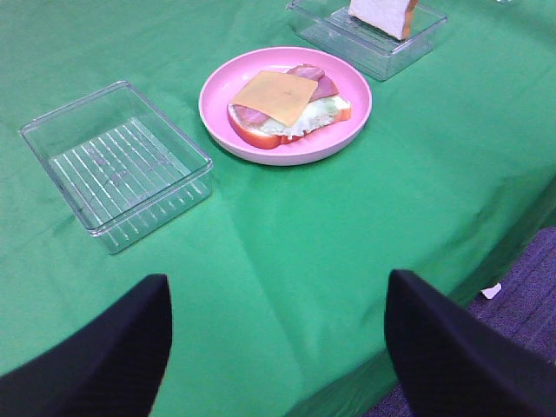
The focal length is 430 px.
- the tray at pixel x=117, y=166 range from camera: 49.7 cm.
- lens-to-spot at pixel x=357, y=129 distance: 48.4 cm.
- farther from lens, the spot at pixel x=288, y=126 or the spot at pixel x=344, y=401: The spot at pixel x=288, y=126.
- depth to the spot at pixel x=316, y=123: 50.4 cm.
- estimated depth of the spot at pixel x=306, y=287: 39.2 cm.
- the spot at pixel x=532, y=47 camera depth: 62.9 cm.
- depth to the spot at pixel x=201, y=261: 41.2 cm.
